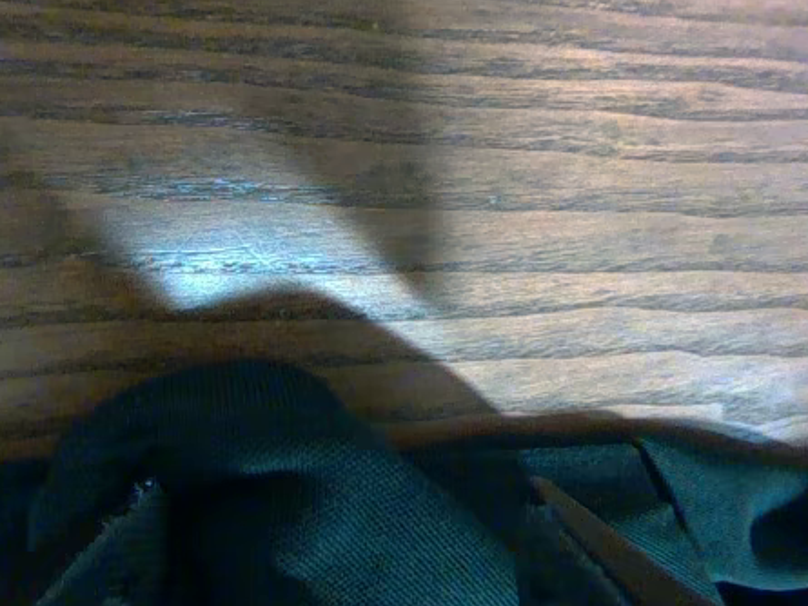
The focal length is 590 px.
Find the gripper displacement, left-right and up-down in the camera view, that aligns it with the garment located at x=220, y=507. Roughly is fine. Just 0.02 meters to the left and 0.00 meters down.
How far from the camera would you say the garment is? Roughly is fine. Somewhere near 0.10 meters.
